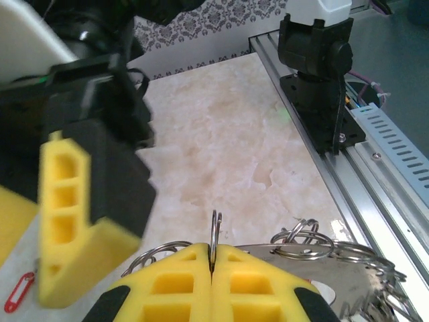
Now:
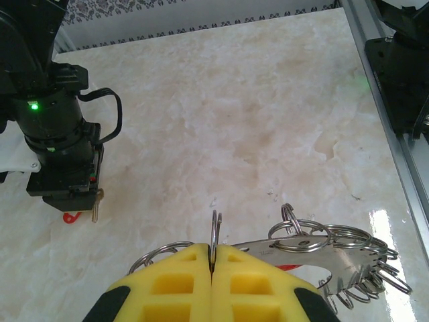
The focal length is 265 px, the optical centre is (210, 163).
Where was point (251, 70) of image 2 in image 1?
[186, 116]
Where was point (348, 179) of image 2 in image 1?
[287, 203]
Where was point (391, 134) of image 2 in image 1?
[315, 155]
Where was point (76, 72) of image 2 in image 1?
moved
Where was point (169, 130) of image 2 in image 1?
hidden
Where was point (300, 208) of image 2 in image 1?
[250, 239]
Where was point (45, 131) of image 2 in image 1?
moved
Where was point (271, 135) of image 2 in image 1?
[213, 174]
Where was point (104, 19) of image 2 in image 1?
hidden
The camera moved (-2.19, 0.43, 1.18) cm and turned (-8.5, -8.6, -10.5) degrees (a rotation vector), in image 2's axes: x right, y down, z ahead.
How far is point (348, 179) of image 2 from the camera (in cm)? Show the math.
In image 1: (287, 203)
Lens distortion: small
With the camera's turn undone = (287, 203) rotated by (8.5, 8.6, 10.5) degrees = (325, 182)
Shift in x = 325 - 348 = -23 px
Pixels from centre = 325 - 210 = 115 px
Depth = (focal length * move right - pixels from centre * move ahead) / shift = (265 * (-2.19) - 115 * 1.18) / (-23) = (-580.35 - 135.7) / (-23) = -716.05 / (-23) = 31.1 cm
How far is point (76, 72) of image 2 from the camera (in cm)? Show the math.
In image 1: it moved, so can't triangulate
Estimated depth: about 24.3 cm
